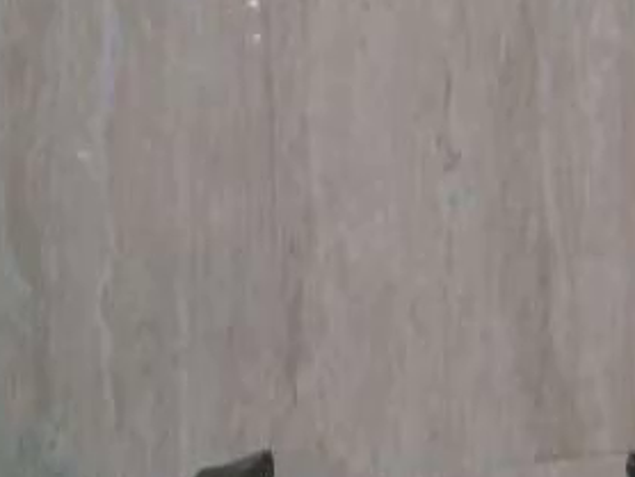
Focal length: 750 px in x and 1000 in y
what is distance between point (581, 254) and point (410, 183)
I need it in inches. Around 4.9 inches
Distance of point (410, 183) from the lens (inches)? Around 19.3 inches
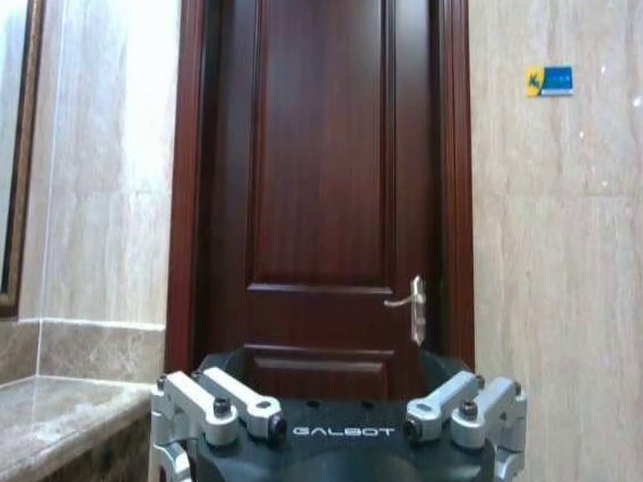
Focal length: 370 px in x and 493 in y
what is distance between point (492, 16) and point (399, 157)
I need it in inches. Around 15.1 inches
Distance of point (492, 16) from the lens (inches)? Around 40.6 inches
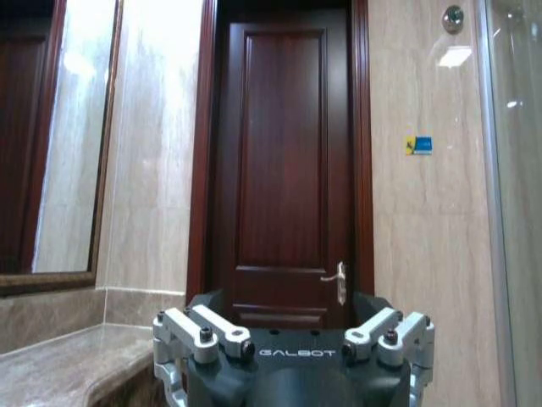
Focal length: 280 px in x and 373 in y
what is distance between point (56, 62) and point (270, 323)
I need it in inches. Around 58.1 inches
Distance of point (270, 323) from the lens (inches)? Around 50.9 inches
